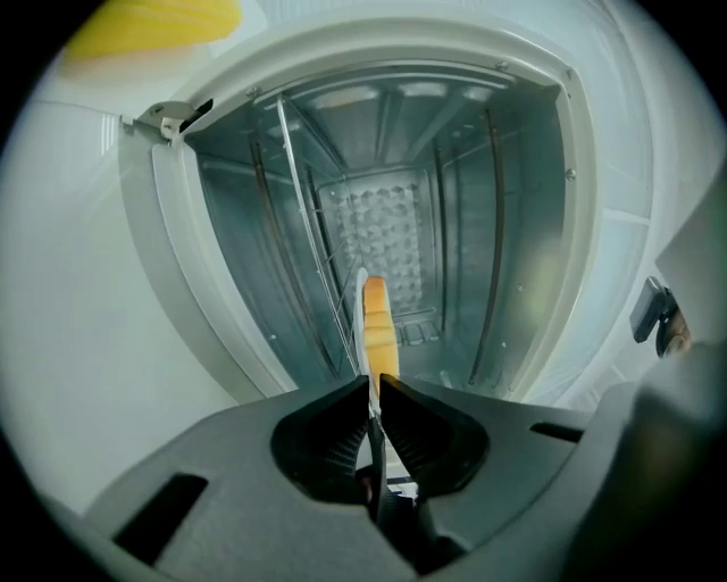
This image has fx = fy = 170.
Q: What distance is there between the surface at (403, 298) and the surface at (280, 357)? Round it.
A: around 10 inches
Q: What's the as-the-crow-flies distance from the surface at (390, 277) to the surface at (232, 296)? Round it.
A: around 11 inches
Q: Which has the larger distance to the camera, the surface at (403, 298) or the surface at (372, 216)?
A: the surface at (403, 298)
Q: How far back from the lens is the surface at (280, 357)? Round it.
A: around 5 inches
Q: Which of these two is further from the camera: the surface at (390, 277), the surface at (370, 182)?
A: the surface at (390, 277)
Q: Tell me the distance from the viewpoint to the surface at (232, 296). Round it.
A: around 4 inches
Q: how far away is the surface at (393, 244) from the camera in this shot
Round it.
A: around 12 inches
